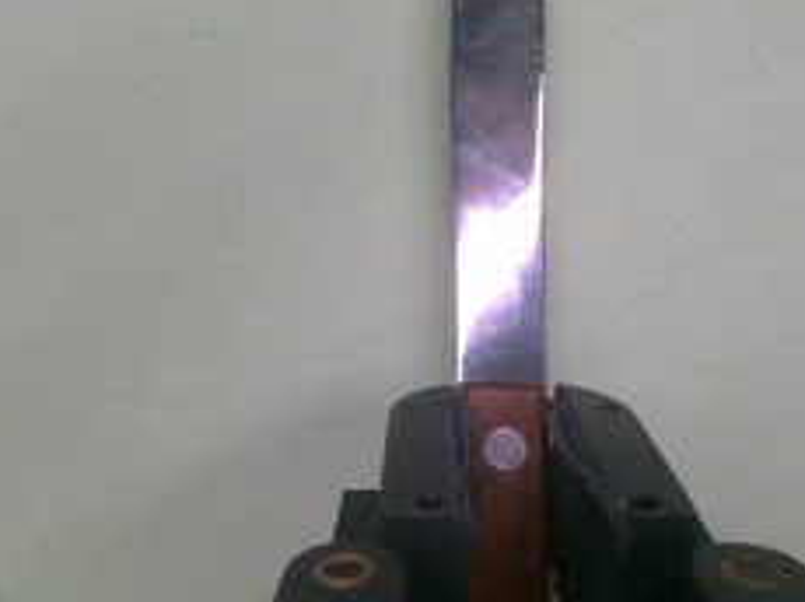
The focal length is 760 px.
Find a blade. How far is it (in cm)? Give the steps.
Pixel: (498, 215)
Opposite edges: (453, 187), (540, 187)
Size in pixels = 540 - 453 = 87 px
True size: about 1.2 cm
Distance from the camera = focal length * true size / size in pixels = 760 * 1.2 / 87 = 10.5 cm
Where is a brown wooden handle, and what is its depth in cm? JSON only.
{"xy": [502, 582], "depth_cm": 9.1}
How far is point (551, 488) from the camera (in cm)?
9.3
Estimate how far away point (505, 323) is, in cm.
10.1
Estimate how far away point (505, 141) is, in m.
0.11
